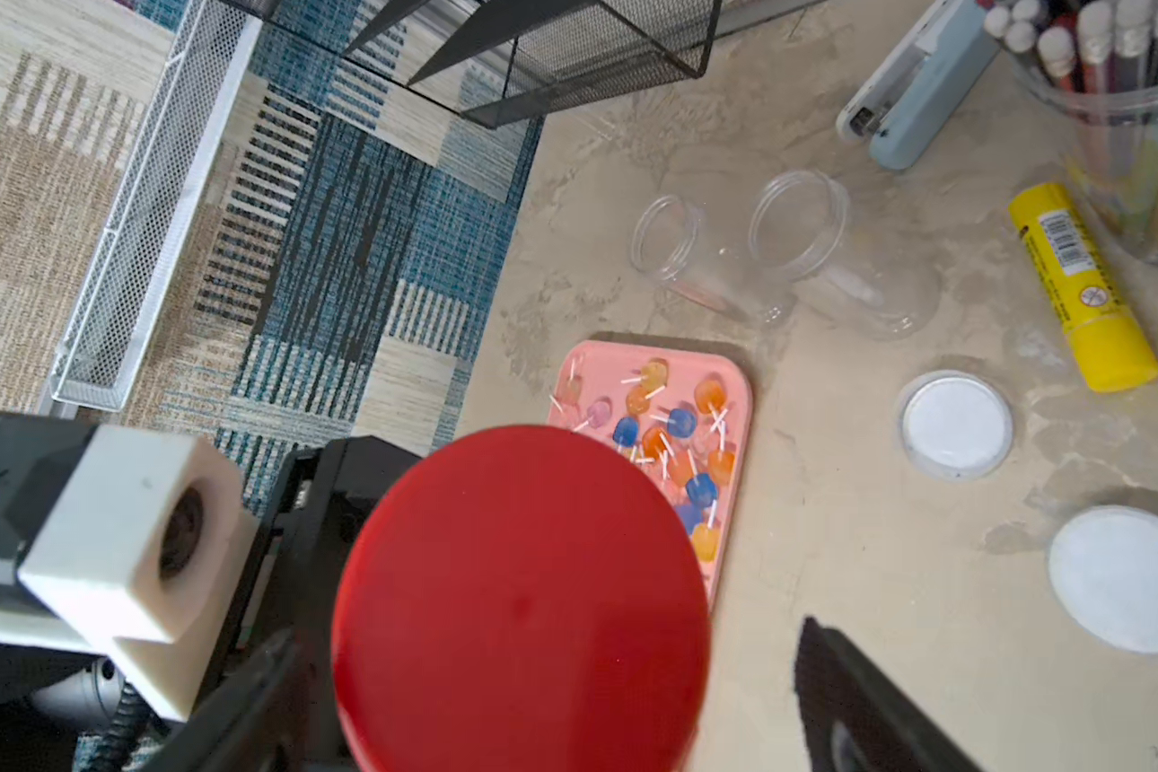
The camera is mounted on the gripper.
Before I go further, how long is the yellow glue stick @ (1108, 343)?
0.099 m

